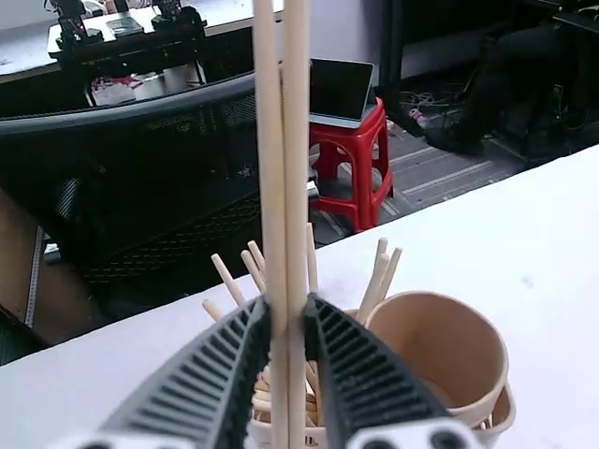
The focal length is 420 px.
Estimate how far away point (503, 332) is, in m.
0.423
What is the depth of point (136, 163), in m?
0.554
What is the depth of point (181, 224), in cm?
70.0
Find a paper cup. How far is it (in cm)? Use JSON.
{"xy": [450, 345], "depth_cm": 25.7}
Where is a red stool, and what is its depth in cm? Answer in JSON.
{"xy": [357, 142], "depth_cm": 137.4}
